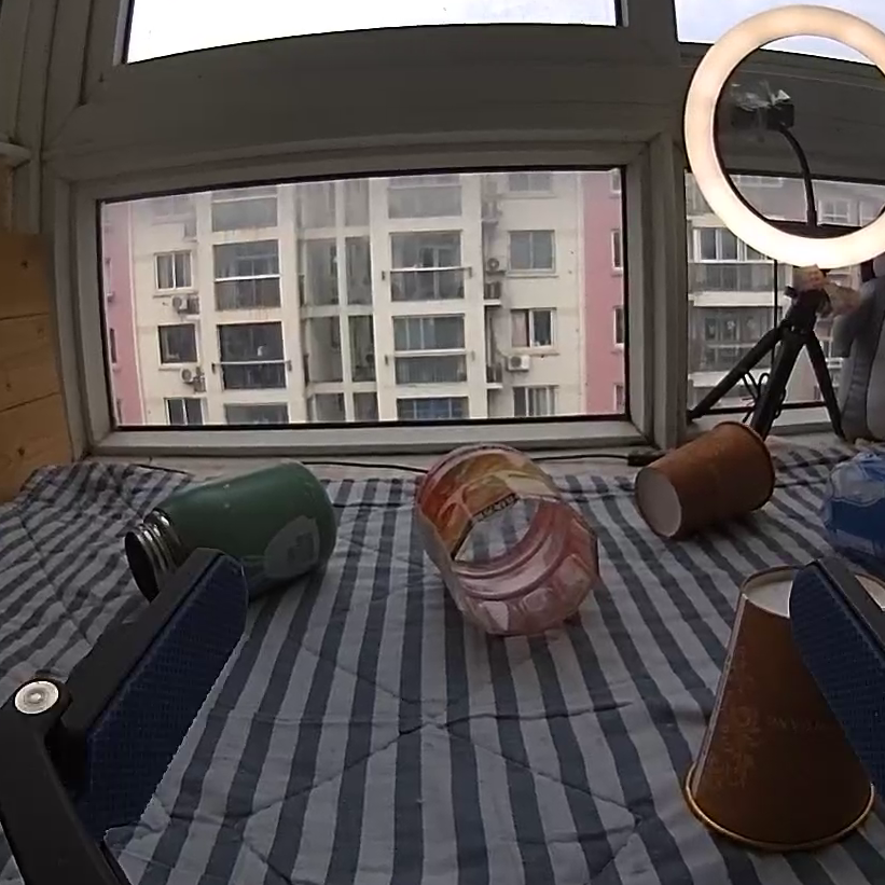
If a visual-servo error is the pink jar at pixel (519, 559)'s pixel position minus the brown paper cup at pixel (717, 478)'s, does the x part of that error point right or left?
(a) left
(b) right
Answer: (a) left
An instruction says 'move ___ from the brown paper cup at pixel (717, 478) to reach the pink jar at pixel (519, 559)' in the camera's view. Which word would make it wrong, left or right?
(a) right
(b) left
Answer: (a) right
